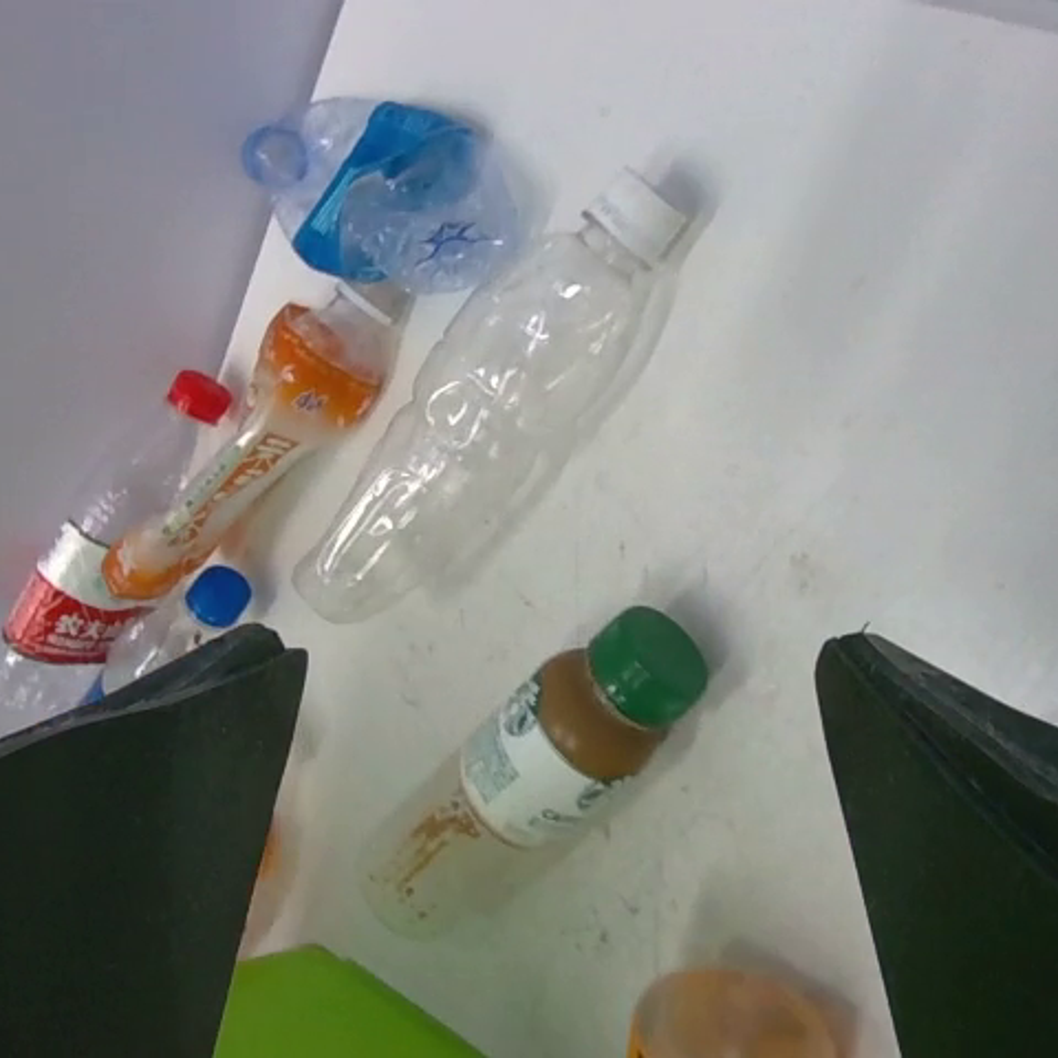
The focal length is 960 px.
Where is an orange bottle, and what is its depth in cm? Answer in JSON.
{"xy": [715, 1012], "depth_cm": 29.4}
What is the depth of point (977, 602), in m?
0.29
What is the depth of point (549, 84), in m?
0.41
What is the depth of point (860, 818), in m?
0.13
